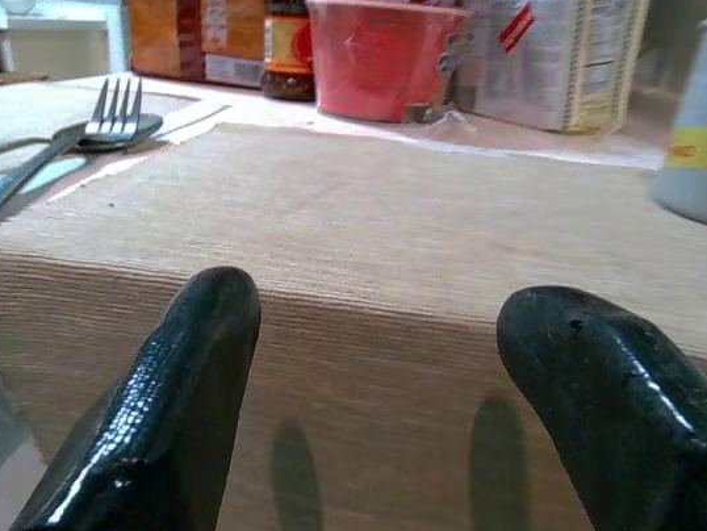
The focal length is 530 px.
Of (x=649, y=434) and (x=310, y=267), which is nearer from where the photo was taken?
(x=649, y=434)

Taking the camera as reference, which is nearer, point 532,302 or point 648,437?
point 648,437

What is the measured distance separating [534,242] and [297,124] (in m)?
0.233

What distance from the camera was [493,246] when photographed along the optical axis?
0.186 metres

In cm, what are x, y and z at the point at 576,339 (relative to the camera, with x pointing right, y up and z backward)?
(3.2, -1.1, -7.8)

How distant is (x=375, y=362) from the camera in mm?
146

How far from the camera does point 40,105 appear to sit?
352 millimetres

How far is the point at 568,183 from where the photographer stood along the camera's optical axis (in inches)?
10.77

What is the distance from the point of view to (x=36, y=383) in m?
0.172

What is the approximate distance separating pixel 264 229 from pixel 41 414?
0.098 m

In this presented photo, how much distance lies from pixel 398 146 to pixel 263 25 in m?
0.255

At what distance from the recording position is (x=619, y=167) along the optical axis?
0.317 m

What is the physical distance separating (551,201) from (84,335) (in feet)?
0.639

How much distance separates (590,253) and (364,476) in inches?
4.22

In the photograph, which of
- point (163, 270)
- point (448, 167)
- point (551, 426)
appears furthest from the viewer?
point (448, 167)

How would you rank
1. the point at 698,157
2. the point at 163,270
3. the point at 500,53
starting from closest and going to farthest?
the point at 163,270 < the point at 698,157 < the point at 500,53

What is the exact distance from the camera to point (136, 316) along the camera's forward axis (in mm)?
154

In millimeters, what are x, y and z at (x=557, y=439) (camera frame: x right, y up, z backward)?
(33, -28, -87)

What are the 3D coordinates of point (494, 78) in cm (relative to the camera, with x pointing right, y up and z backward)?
(12.0, 15.9, -46.0)

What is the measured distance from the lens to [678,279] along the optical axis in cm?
17.1

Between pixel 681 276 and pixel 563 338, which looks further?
pixel 681 276

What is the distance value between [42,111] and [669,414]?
375 millimetres

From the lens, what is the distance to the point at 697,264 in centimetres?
18.4
